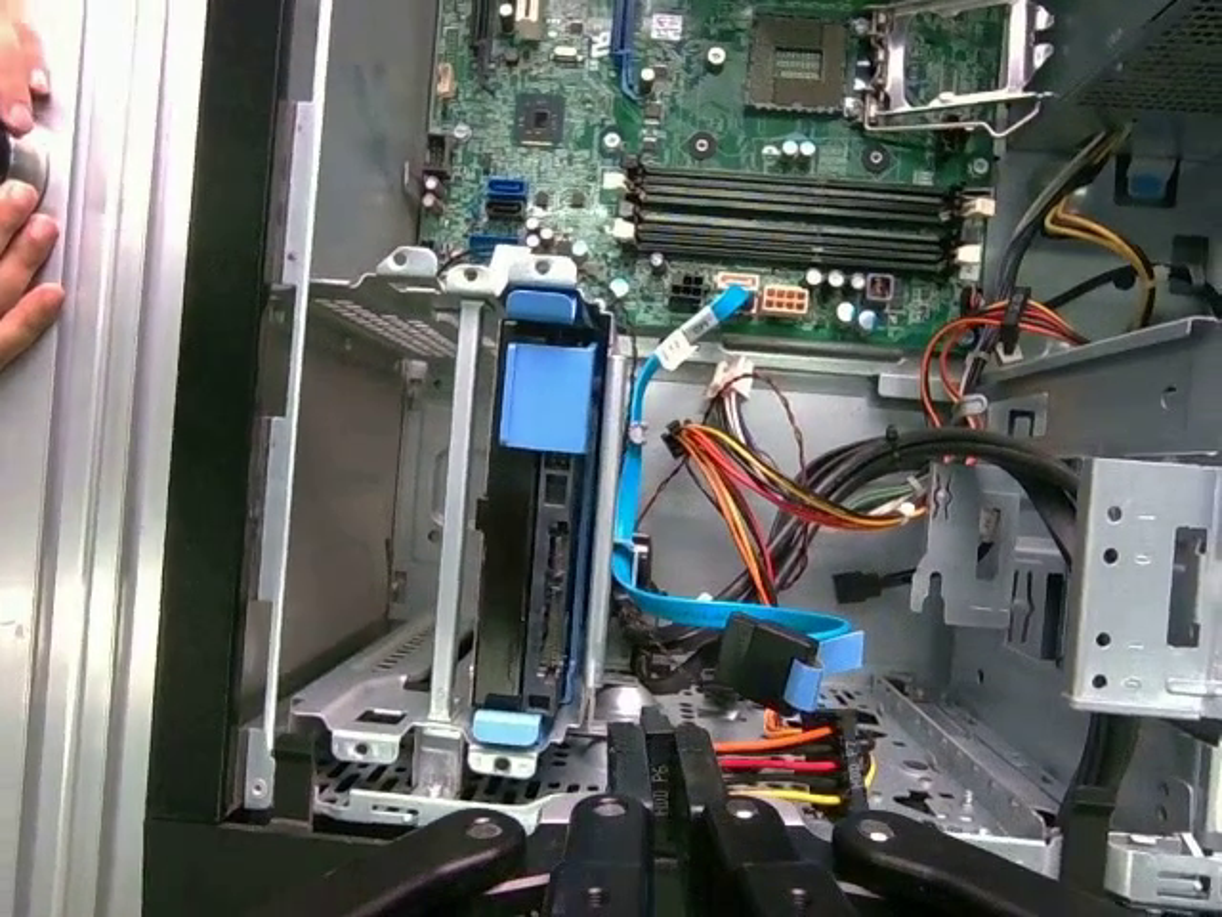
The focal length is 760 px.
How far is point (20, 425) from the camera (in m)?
0.36
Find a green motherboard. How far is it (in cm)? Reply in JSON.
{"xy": [673, 144], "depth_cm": 32.5}
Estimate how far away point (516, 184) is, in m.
0.32
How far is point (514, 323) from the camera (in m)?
0.19
